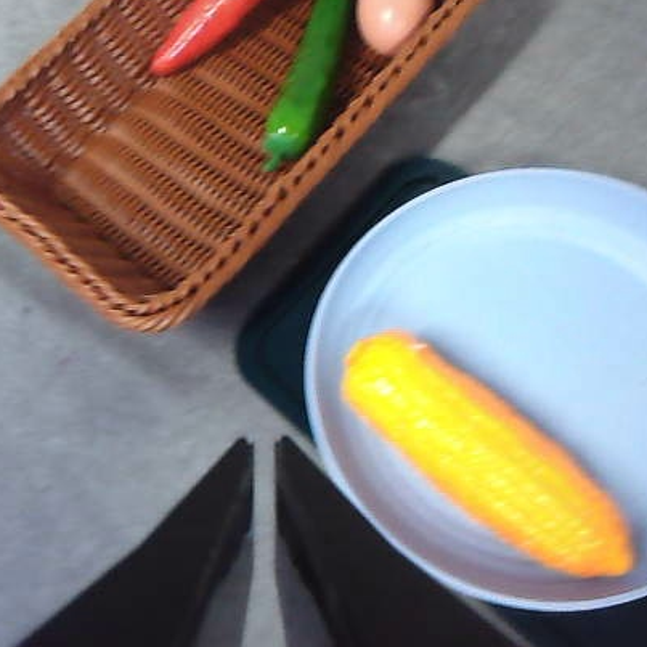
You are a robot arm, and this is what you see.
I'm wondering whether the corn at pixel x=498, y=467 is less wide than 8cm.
yes
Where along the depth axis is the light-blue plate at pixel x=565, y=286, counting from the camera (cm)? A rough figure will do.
35
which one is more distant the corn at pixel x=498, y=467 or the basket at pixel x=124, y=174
basket
